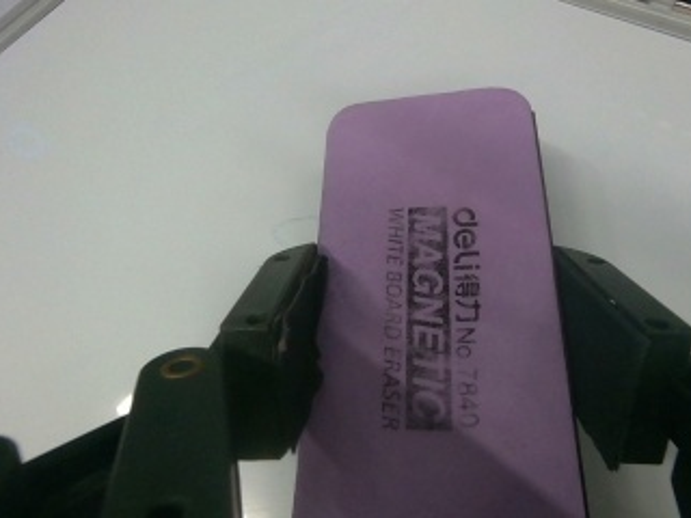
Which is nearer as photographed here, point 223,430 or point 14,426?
point 223,430

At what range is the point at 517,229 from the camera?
0.278 ft

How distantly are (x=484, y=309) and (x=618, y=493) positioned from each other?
49 mm

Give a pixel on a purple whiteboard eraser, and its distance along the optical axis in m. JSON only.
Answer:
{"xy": [430, 171], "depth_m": 0.093}

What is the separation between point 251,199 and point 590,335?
0.110 m

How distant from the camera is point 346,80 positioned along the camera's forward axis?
0.536 ft

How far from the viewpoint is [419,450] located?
7.6cm

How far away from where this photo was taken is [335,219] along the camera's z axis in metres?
0.095

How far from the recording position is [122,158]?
0.574 feet

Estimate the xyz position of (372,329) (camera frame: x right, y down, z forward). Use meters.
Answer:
(0.005, 0.013, 0.086)

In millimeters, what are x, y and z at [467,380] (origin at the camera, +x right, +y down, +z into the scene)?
(21, 21, 78)

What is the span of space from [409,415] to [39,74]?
8.50 inches

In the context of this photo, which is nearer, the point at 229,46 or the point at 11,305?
the point at 11,305

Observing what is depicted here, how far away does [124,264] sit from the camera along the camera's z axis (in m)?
0.155

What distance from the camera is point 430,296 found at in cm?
8.5

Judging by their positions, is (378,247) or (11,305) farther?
(11,305)

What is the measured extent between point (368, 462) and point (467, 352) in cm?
2.5

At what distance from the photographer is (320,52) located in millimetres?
172
